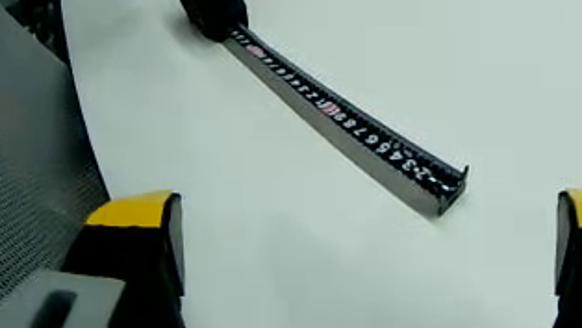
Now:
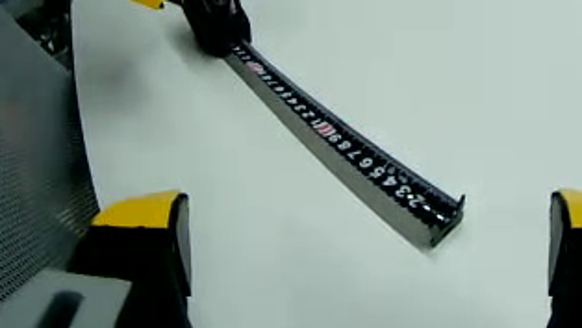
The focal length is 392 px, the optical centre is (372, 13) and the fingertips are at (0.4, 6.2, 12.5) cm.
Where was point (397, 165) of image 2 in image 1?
[402, 141]
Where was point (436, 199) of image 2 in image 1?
[441, 171]
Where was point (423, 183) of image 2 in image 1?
[428, 156]
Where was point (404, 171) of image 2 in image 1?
[409, 146]
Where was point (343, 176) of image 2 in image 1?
[350, 153]
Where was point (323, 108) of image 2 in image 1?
[326, 88]
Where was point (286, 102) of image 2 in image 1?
[289, 84]
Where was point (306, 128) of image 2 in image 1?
[311, 108]
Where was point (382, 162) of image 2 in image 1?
[387, 138]
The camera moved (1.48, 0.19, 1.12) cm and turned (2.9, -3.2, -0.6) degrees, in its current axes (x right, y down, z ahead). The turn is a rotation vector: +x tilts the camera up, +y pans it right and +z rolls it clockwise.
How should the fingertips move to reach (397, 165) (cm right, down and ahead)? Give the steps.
Same point in image 1: (402, 141)
Lens distortion: small
Without the rotation = (402, 141) rotated by (-2.9, 3.2, 0.6) degrees = (423, 165)
Parallax in x = 423 - 397 = 26 px
Pixels from centre = 423 - 372 = 51 px
Depth = (focal length * move right - pixels from centre * move ahead) / parallax = (392 * 1.48 - 51 * 1.12) / 26 = (580.16 - 57.12) / 26 = 523.04 / 26 = 20.1 cm
Right of the camera: about 1.4 cm
Down from the camera: about 8.2 cm
From the fingertips = (right, down, depth) - fingertips = (1.4, 8.2, 20.1) - (0.4, 6.2, 12.5) = (1.0, 2.0, 7.6) cm
Would the fingertips close on that exact spot? no
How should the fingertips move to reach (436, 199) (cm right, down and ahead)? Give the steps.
Same point in image 1: (441, 171)
Lens distortion: large, but it has little effect on this depth
Without the rotation = (441, 171) rotated by (-2.9, 3.2, 0.6) degrees = (464, 197)
Parallax in x = 464 - 436 = 28 px
Pixels from centre = 464 - 372 = 92 px
Depth = (focal length * move right - pixels from centre * move ahead) / parallax = (392 * 1.48 - 92 * 1.12) / 28 = (580.16 - 103.04) / 28 = 477.12 / 28 = 17.0 cm
Right of the camera: about 3.1 cm
Down from the camera: about 8.8 cm
From the fingertips = (right, down, depth) - fingertips = (3.1, 8.8, 17.0) - (0.4, 6.2, 12.5) = (2.7, 2.6, 4.5) cm
Would the fingertips close on that exact spot? no
